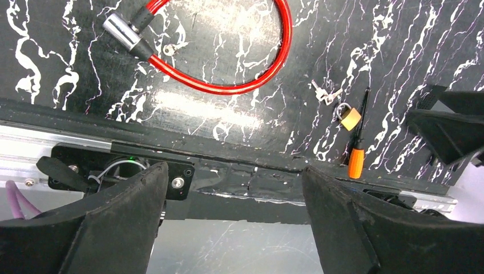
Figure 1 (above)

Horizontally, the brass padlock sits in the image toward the right.
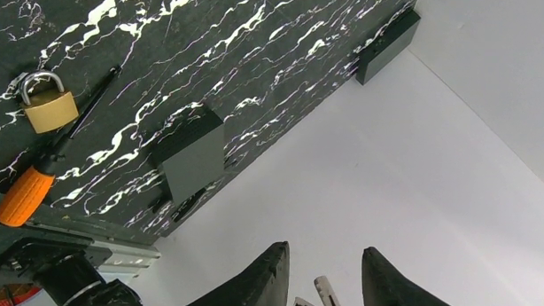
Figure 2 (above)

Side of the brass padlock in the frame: left.
